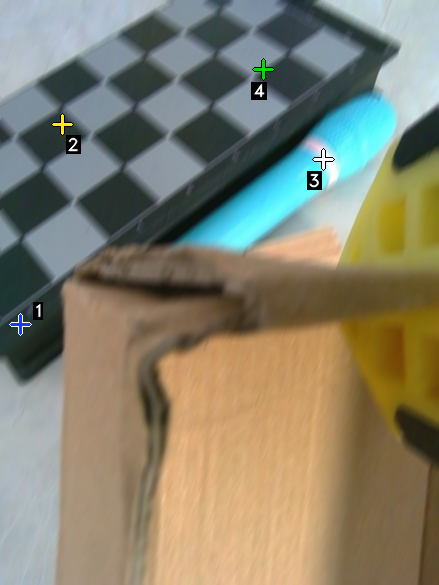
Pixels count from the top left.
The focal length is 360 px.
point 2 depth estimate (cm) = 25.8
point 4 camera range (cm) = 26.8
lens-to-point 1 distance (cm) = 20.0
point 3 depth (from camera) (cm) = 23.8
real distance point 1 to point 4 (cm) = 24.5
